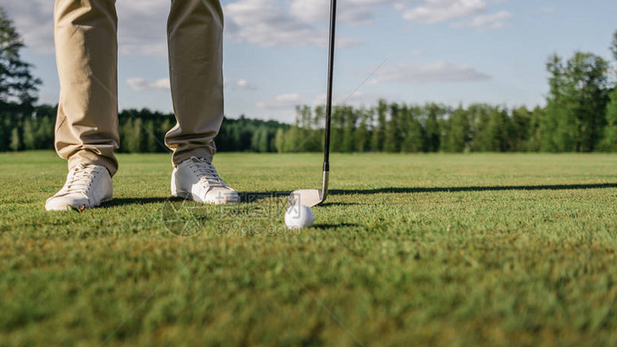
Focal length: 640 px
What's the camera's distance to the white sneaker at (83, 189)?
1.26 metres
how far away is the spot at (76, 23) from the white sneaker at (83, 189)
0.34 metres
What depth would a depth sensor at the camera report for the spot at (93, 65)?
1.31 metres
